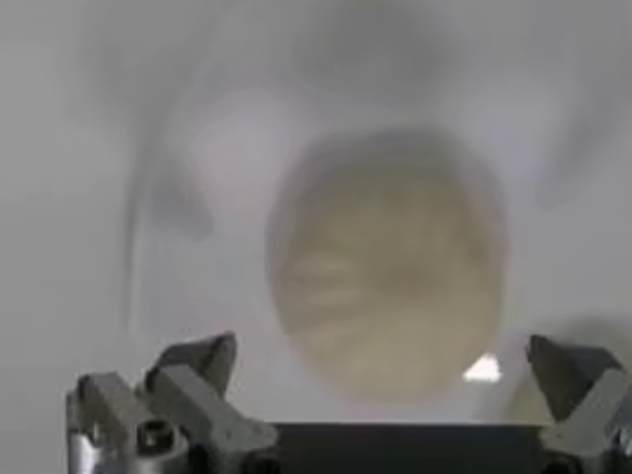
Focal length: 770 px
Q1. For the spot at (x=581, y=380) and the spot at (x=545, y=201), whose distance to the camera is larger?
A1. the spot at (x=545, y=201)

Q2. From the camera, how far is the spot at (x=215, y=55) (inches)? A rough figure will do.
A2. ~11 inches

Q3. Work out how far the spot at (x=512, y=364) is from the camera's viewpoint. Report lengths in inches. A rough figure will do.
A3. ~11 inches

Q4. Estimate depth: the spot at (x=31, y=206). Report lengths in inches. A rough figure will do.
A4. ~11 inches

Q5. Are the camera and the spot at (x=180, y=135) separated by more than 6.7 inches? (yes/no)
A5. yes

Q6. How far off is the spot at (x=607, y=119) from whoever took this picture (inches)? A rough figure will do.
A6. ~11 inches

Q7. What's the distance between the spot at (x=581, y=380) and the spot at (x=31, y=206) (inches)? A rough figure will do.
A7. ~8 inches

